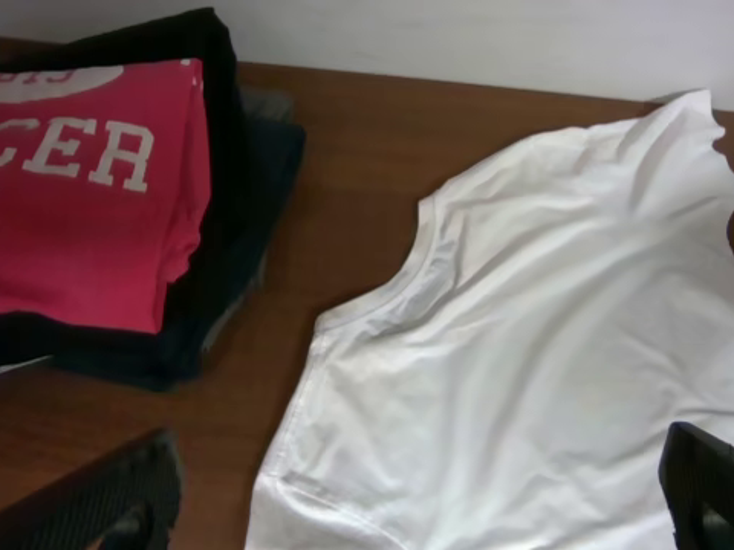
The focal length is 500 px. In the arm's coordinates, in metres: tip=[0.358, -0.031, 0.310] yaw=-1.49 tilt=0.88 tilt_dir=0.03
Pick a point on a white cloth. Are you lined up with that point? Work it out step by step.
White cloth: at (571, 326)
Spot straight below the gripper: (399, 488)
Error right in the image: about 0.151 m
Error up in the image: about 0.137 m
Image right, in the arm's axes = (cos(yaw), sin(yaw)) = (cos(-1.49), sin(-1.49)) = (0.081, -0.997)
Image up, in the arm's axes = (-sin(yaw), cos(yaw)) = (0.997, 0.081)
Move = error right * image right + error up * image up = 0.151 * (0.081, -0.997) + 0.137 * (0.997, 0.081) = (0.149, -0.139) m
Target = tip + move = (0.358, -0.031) + (0.149, -0.139) = (0.507, -0.170) m
Length of the move = sqrt(0.149^2 + (-0.139)^2) = 0.204 m
Lined up (within 0.02 m)? 0.204 >= 0.02, so no
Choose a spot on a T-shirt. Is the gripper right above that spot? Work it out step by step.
T-shirt: at (72, 147)
Spot straight below the gripper: (399, 488)
Error right in the image: about -0.249 m
Error up in the image: about 0.228 m
Image right, in the arm's axes = (cos(yaw), sin(yaw)) = (cos(-1.49), sin(-1.49)) = (0.081, -0.997)
Image up, in the arm's axes = (-sin(yaw), cos(yaw)) = (0.997, 0.081)
Move = error right * image right + error up * image up = -0.249 * (0.081, -0.997) + 0.228 * (0.997, 0.081) = (0.207, 0.267) m
Target = tip + move = (0.358, -0.031) + (0.207, 0.267) = (0.565, 0.236) m
Length of the move = sqrt(0.207^2 + 0.267^2) = 0.338 m
Lined up (within 0.02 m)? 0.338 >= 0.02, so no
